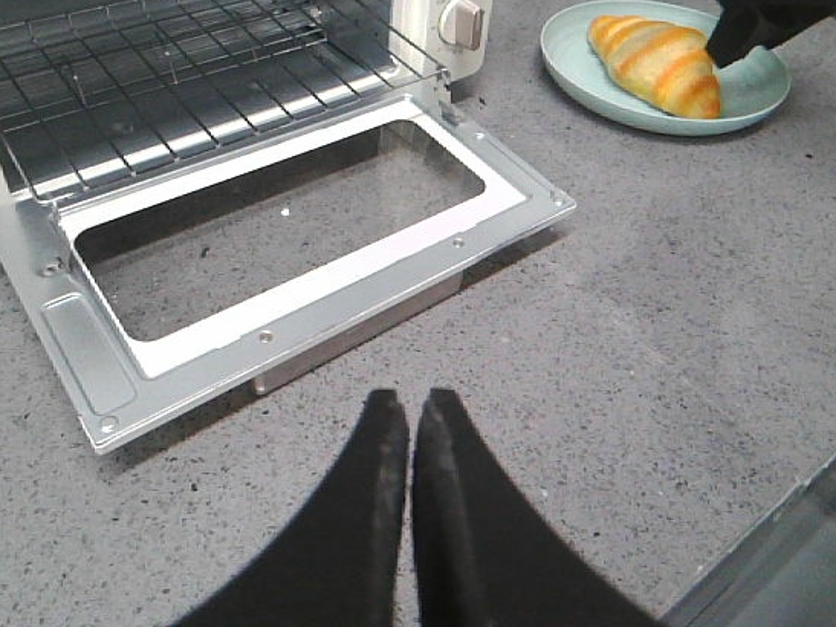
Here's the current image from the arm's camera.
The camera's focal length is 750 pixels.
If the goal is to get the pale green plate near (755, 83) farther from the photo's vertical midline, should I tap its left or right side?
A) left B) right
-> A) left
To slide the pale green plate near (755, 83) away from the centre of the photo, which side of it should you push on, left or right?
A) left B) right
-> A) left
